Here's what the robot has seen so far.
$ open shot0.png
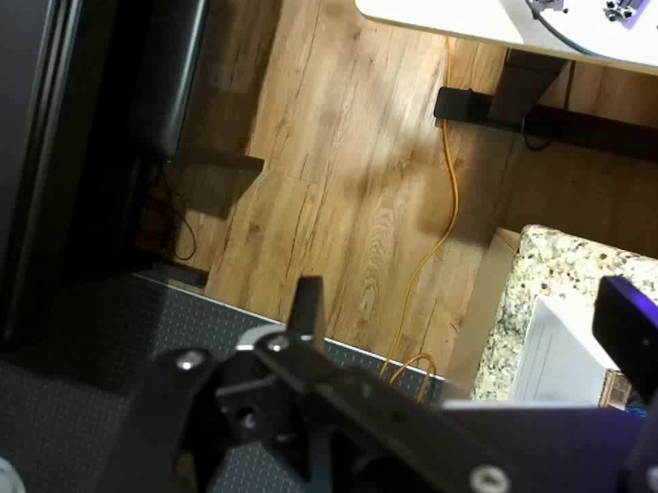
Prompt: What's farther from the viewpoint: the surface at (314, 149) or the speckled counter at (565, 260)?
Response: The surface at (314, 149).

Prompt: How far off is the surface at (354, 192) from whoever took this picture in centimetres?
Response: 149.5 cm.

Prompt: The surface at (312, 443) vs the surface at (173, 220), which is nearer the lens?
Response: The surface at (312, 443).

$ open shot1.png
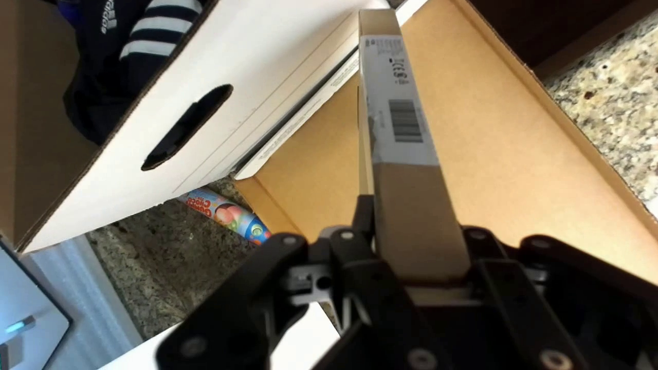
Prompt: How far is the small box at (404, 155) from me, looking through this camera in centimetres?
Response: 15.8 cm.

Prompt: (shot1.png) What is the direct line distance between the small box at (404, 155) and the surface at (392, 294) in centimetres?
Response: 7.9 cm.

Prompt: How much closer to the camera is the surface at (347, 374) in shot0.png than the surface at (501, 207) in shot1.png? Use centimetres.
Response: 28.0 cm.

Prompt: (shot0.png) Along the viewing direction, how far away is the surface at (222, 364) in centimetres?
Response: 11.7 cm.

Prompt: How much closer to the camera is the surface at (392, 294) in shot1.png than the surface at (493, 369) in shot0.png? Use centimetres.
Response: 45.1 cm.

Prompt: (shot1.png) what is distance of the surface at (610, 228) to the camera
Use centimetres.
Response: 34.6 cm.

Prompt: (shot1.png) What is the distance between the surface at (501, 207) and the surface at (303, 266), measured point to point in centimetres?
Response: 31.4 cm.

